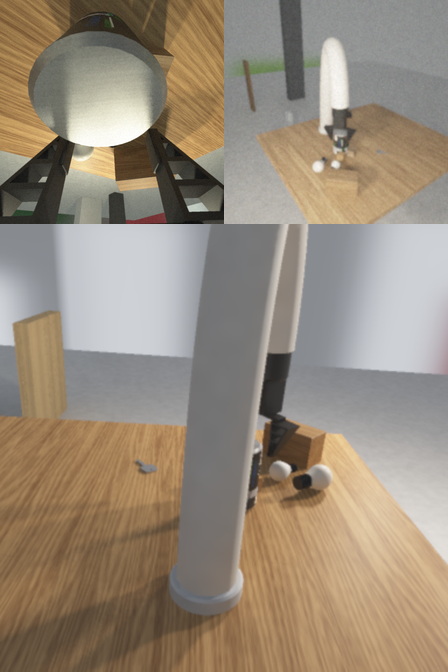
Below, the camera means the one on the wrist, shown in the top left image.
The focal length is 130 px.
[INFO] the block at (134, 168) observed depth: 9.8 in
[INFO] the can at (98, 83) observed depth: 2.3 in
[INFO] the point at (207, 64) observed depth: 6.7 in
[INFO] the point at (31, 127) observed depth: 9.2 in
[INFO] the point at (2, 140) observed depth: 10.0 in
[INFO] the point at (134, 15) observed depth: 5.1 in
